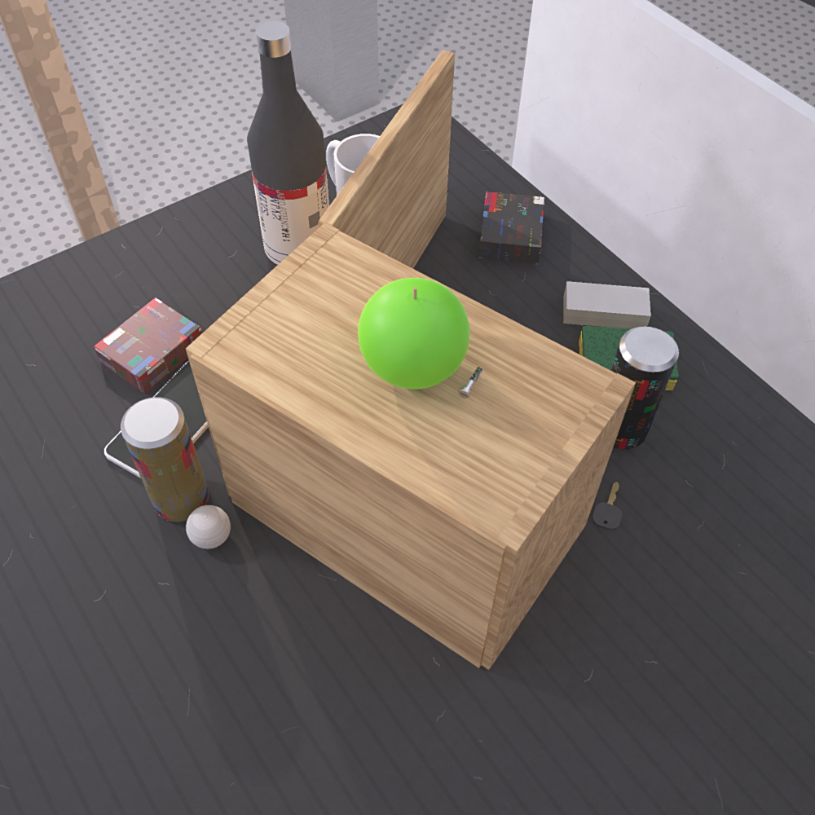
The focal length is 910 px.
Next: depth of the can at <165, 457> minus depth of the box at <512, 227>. -29.0cm
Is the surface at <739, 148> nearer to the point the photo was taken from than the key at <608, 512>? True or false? false
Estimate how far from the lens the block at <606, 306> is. 99.8cm
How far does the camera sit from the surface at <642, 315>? 99.1cm
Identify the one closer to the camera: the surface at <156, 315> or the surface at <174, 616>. the surface at <174, 616>
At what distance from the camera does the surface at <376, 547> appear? 73.5cm
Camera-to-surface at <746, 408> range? 94.8cm
